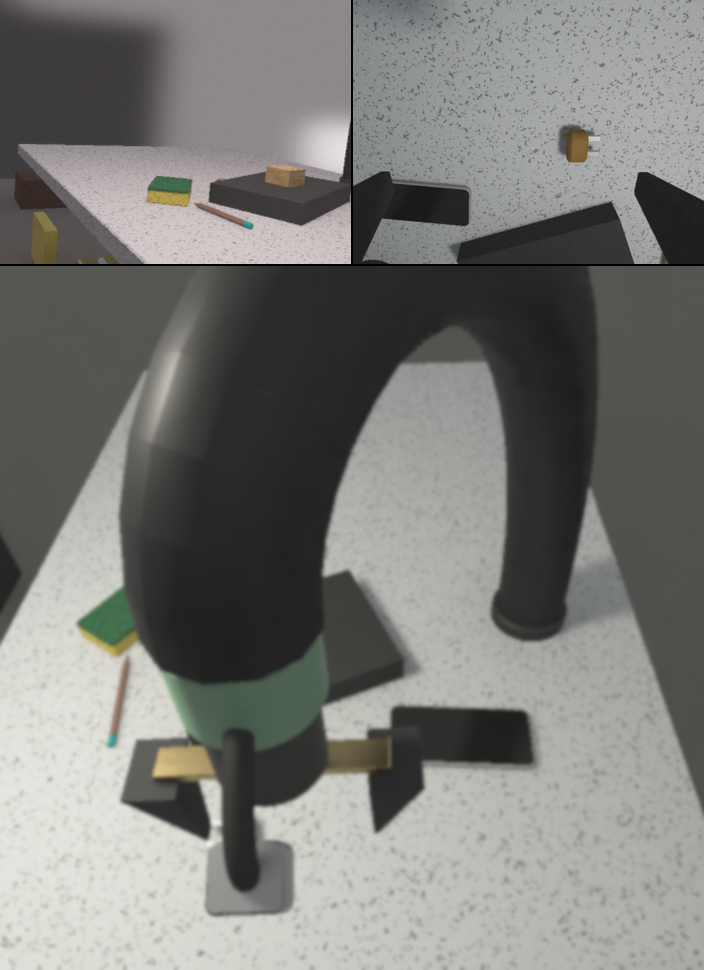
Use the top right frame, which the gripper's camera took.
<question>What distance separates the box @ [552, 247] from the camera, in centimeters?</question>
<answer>38.0</answer>
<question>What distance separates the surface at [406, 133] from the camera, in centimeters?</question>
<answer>33.0</answer>
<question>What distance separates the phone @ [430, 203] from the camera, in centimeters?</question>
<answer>37.3</answer>
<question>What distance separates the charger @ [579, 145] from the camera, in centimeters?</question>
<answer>31.8</answer>
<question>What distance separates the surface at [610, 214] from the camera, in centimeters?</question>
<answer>37.1</answer>
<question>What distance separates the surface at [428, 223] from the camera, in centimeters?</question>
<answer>40.1</answer>
